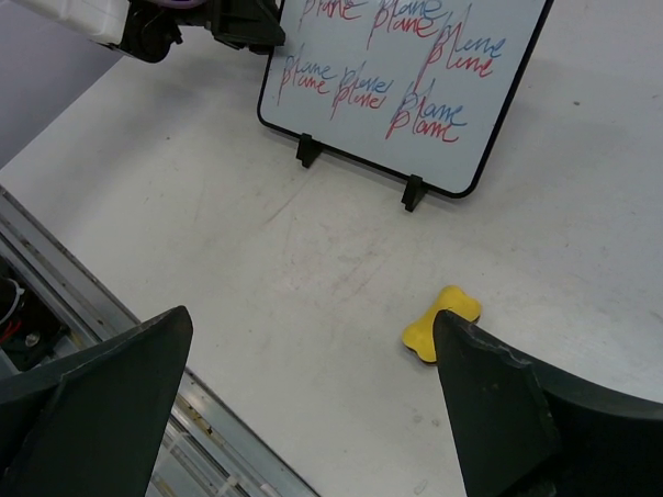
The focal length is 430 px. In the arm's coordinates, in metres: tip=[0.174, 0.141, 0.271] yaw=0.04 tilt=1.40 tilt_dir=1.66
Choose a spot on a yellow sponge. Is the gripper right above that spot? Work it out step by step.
Yellow sponge: pixel (452, 298)
Where the gripper would land: (399, 431)
Gap right in the image ≈ 0.057 m
Gap up in the image ≈ 0.109 m
Image right, in the arm's axes = (cos(yaw), sin(yaw)) = (cos(0.04), sin(0.04)) = (0.999, 0.040)
Image up, in the arm's axes = (-sin(yaw), cos(yaw)) = (-0.040, 0.999)
Move = gap right * image right + gap up * image up = 0.057 * (0.999, 0.040) + 0.109 * (-0.040, 0.999) = (0.053, 0.111) m
Goal = tip + move = (0.174, 0.141) + (0.053, 0.111) = (0.227, 0.252) m
Length of the move = sqrt(0.053^2 + 0.111^2) = 0.123 m
Lined up (within 0.02 m)? 0.123 >= 0.02, so no
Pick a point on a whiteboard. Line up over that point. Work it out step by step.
Whiteboard: pixel (403, 85)
Where the gripper would land: (399, 431)
Gap right in the image ≈ 0.037 m
Gap up in the image ≈ 0.323 m
Image right, in the arm's axes = (cos(yaw), sin(yaw)) = (cos(0.04), sin(0.04)) = (0.999, 0.040)
Image up, in the arm's axes = (-sin(yaw), cos(yaw)) = (-0.040, 0.999)
Move = gap right * image right + gap up * image up = 0.037 * (0.999, 0.040) + 0.323 * (-0.040, 0.999) = (0.024, 0.324) m
Goal = tip + move = (0.174, 0.141) + (0.024, 0.324) = (0.198, 0.465) m
Length of the move = sqrt(0.024^2 + 0.324^2) = 0.325 m
Lined up before the move (within 0.02 m)? 0.325 >= 0.02, so no
